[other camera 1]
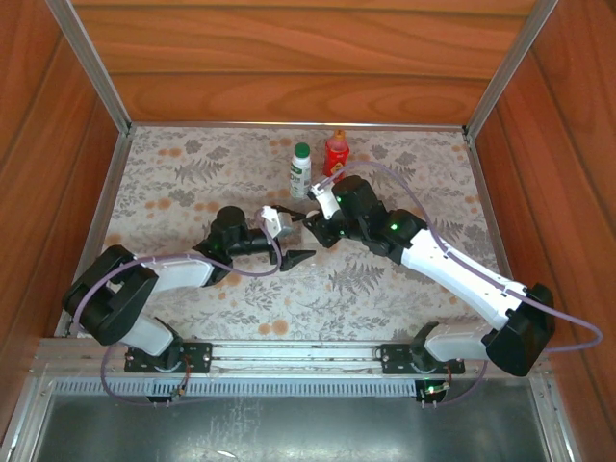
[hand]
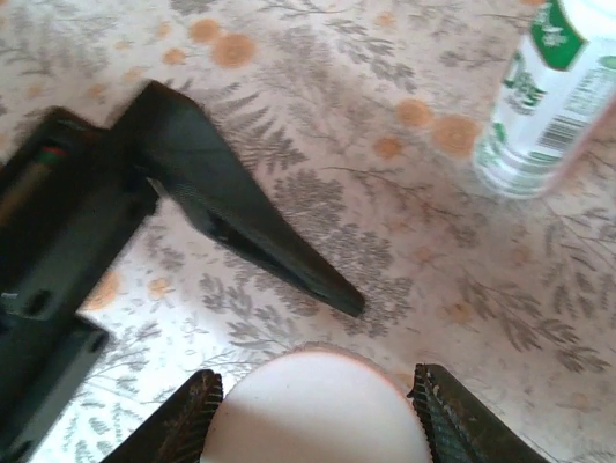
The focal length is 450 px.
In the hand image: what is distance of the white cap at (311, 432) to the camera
7.7 cm

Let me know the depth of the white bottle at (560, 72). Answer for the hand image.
22.0 cm

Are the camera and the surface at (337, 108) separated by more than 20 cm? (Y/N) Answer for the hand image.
Y

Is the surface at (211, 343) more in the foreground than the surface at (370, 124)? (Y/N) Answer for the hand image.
Y

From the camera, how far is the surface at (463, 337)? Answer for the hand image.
29.9 cm

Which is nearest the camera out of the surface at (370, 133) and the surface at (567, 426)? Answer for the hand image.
the surface at (567, 426)

